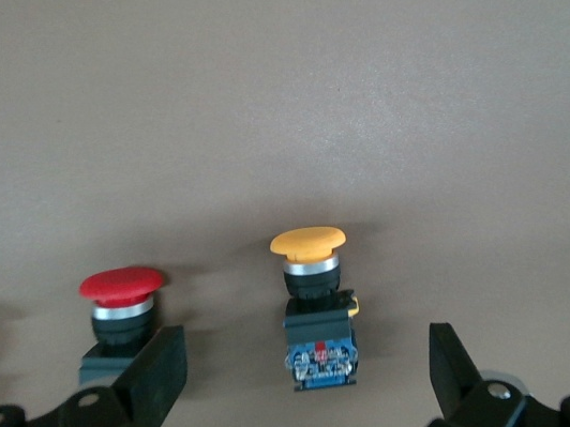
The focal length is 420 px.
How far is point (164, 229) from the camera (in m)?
0.236
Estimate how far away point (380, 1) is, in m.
0.234
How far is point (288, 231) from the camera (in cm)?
23.1
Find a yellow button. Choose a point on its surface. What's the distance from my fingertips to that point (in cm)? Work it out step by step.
Where the fingertips would meet: at (307, 332), depth ~ 16.4 cm
Yellow button: at (312, 244), depth ~ 21.7 cm
Ahead = object depth - fingertip depth = 21.7 - 16.4 = 5.3 cm
Right of the fingertips ~ -0.1 cm
Down from the fingertips ~ -2.7 cm
Straight-line distance = sqrt(ahead**2 + right**2 + down**2) = sqrt(5.3**2 + (-0.1)**2 + (-2.7)**2) = 5.9 cm
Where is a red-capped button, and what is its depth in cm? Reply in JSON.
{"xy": [121, 287], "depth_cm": 21.3}
